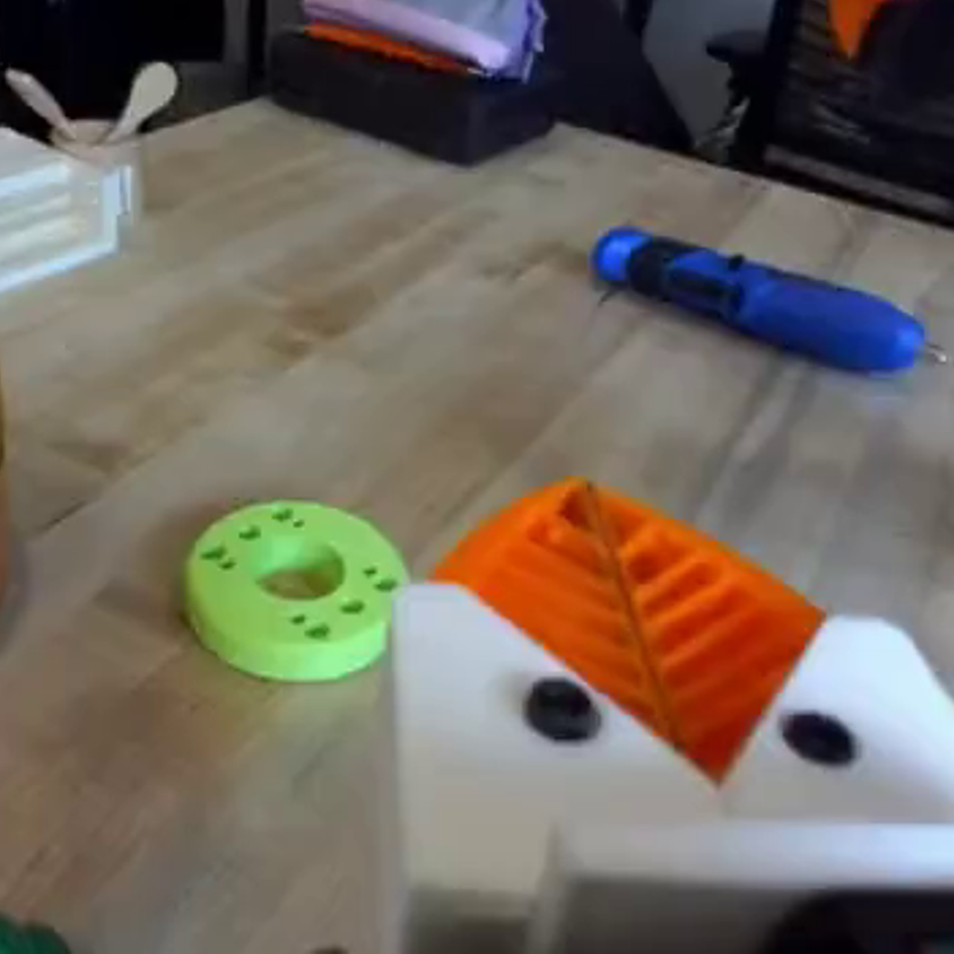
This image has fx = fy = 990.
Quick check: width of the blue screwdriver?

I'd estimate 4.7 centimeters.

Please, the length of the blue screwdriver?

Looks like 21.2 centimeters.

